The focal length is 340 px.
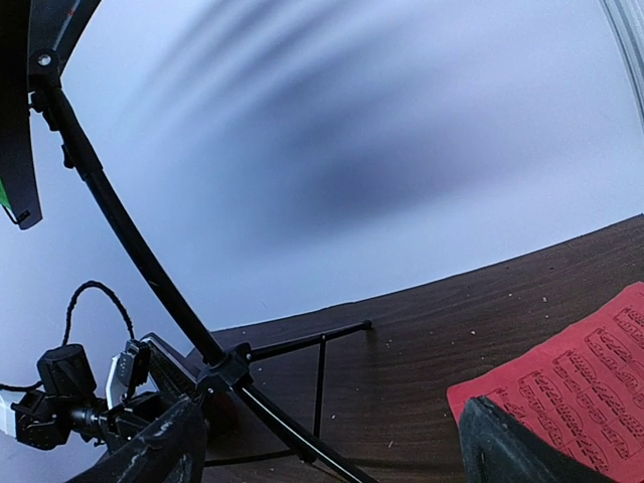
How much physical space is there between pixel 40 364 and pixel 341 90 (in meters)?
0.595

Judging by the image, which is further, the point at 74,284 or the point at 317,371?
the point at 74,284

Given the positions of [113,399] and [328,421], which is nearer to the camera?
[113,399]

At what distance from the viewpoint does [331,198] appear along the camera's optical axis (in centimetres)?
62.1

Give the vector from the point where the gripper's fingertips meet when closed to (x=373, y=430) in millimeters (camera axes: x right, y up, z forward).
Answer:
(56, -180, 281)

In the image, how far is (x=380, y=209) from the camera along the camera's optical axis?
0.593 meters

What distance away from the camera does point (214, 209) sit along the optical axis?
29.43 inches

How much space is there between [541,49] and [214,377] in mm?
581

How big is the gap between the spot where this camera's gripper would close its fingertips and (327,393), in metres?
0.427

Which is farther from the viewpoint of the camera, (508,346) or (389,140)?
(389,140)

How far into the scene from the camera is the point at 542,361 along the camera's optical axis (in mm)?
317

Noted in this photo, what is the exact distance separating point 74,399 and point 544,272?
26.66 inches

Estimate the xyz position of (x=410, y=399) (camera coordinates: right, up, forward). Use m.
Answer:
(0.105, -0.202, 0.390)

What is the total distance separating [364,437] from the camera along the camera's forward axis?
1.215 feet

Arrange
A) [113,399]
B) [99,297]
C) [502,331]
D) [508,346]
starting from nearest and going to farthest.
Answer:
1. [113,399]
2. [508,346]
3. [502,331]
4. [99,297]

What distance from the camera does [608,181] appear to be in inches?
16.11

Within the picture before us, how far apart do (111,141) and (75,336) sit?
0.530 m

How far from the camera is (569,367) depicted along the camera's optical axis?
11.38 inches

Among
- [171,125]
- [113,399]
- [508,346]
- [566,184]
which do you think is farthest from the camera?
[171,125]

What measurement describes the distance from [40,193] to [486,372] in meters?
1.055

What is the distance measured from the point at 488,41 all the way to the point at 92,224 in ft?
3.337

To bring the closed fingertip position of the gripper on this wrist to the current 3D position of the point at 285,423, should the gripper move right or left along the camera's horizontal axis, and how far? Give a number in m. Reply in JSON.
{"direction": "left", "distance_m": 0.037}

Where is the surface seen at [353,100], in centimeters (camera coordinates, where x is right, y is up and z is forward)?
(4.3, 22.5, 52.3)

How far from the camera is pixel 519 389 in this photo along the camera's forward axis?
305 millimetres

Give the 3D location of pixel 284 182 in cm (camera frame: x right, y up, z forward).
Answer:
(-8.1, 10.7, 64.4)

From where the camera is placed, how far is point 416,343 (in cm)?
48.2

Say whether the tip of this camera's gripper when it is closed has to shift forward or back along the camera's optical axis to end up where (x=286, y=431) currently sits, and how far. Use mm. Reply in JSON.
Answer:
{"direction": "forward", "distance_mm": 171}
